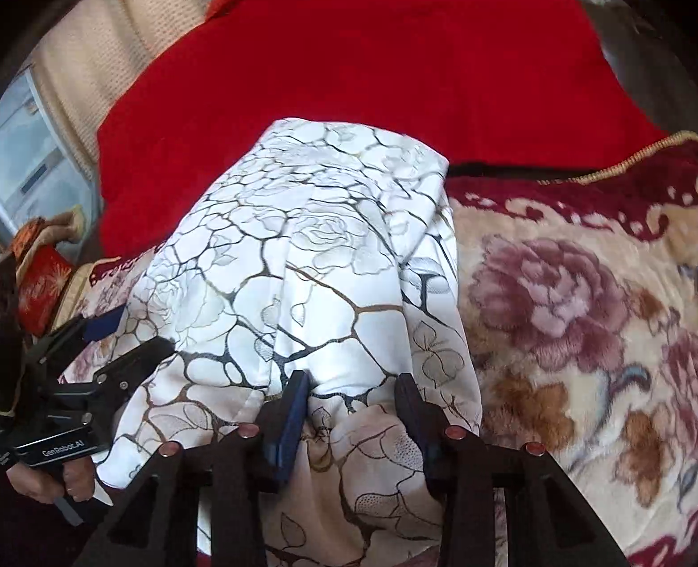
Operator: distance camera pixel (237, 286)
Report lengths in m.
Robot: 0.151 meters
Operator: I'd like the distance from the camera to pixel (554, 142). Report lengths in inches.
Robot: 10.7 inches
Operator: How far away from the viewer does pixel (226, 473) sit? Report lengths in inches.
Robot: 2.2 inches
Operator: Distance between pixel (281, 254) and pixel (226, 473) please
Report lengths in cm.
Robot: 12.4 centimeters
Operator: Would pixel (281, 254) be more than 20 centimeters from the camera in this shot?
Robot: no
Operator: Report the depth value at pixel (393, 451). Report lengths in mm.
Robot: 84 millimeters
